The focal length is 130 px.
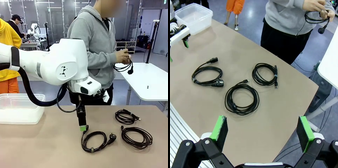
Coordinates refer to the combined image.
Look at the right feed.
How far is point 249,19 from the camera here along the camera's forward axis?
2.440m

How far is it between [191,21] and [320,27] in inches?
120.79

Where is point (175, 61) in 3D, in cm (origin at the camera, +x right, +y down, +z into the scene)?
(-47.1, -13.4, 64.8)

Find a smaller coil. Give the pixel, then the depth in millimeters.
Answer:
(265, 74), 658 millimeters

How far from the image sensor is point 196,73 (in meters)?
0.614

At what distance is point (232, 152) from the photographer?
0.453 m

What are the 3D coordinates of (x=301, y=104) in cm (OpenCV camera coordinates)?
(23.1, 10.2, 58.8)

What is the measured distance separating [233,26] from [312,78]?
178.0cm

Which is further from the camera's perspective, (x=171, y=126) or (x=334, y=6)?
(x=334, y=6)

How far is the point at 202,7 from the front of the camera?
2.600ft

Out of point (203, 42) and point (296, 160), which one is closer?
point (203, 42)

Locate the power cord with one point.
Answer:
[208,75]

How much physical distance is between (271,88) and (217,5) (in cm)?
321.0

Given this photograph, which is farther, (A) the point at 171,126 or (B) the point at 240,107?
(A) the point at 171,126

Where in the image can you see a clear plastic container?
(194, 15)

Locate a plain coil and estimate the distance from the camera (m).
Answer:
(242, 97), 0.578 m

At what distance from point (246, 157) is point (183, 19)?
3.553 feet

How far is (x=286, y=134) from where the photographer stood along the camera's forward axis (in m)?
0.508

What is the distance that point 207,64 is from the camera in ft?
2.148

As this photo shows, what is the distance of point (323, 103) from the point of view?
1613 millimetres

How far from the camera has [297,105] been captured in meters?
0.584
